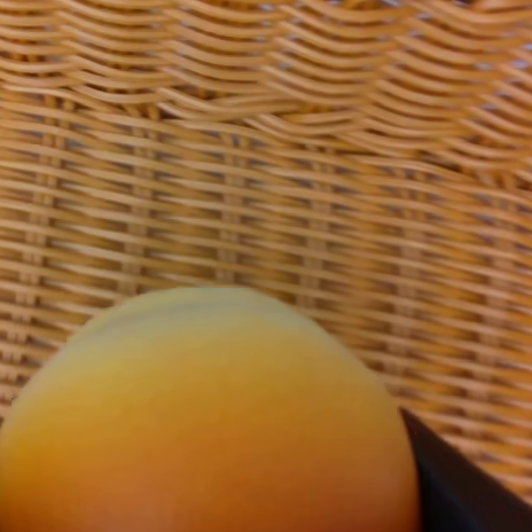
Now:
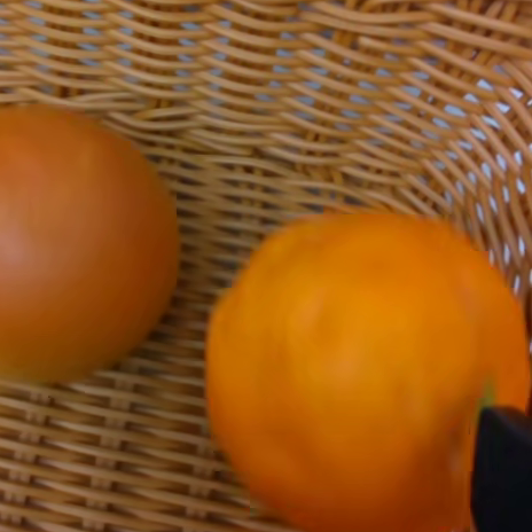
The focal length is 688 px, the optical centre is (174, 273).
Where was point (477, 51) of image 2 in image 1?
out of view
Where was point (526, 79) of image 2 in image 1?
out of view
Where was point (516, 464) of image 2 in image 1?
on the gripper
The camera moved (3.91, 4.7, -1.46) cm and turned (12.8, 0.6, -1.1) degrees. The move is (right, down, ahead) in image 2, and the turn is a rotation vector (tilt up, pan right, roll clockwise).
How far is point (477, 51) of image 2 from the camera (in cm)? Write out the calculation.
In image 1: out of view, so can't triangulate
Depth by eye: about 18.2 cm
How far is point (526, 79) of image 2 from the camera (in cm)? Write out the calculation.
In image 1: out of view, so can't triangulate
Depth by eye: about 18.1 cm
